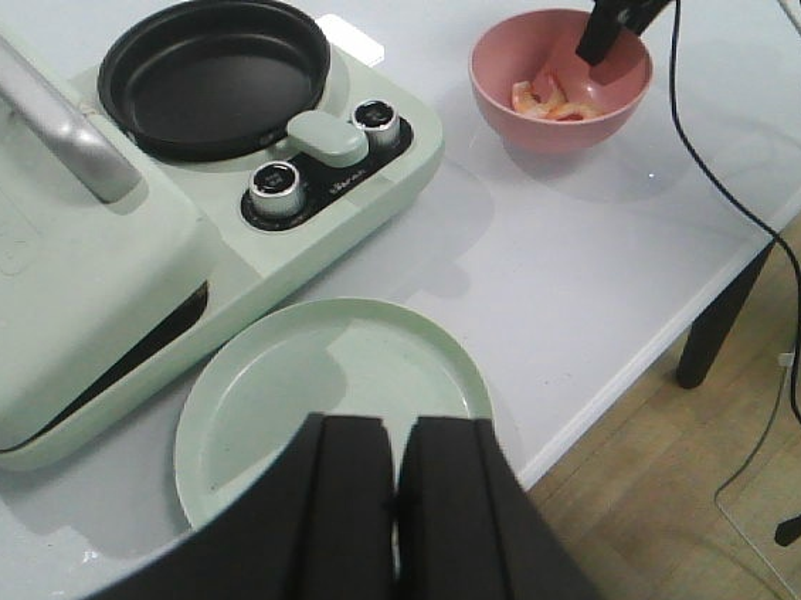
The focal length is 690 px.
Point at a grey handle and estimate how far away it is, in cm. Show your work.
Location: (64, 128)
Edges: (30, 128), (63, 97)
Size in the image = √((63 − 30)² + (128 − 97)²) = 45 px
Physical size ≈ 2.2 cm
Depth = focal length × physical size ÷ size in the image = 690 × 2.2 ÷ 45 = 33.7 cm
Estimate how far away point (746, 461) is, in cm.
121.6
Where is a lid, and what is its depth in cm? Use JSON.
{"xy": [61, 277], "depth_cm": 35.4}
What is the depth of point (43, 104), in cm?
35.1
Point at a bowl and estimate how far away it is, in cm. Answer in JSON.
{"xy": [533, 41], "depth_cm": 56.1}
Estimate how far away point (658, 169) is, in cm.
53.1
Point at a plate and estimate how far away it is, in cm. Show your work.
Location: (345, 355)
Edges: (176, 436), (466, 352)
Size in the image = √((466 − 176)² + (436 − 352)²) = 302 px
Physical size ≈ 17.7 cm
Depth = focal length × physical size ÷ size in the image = 690 × 17.7 ÷ 302 = 40.4 cm
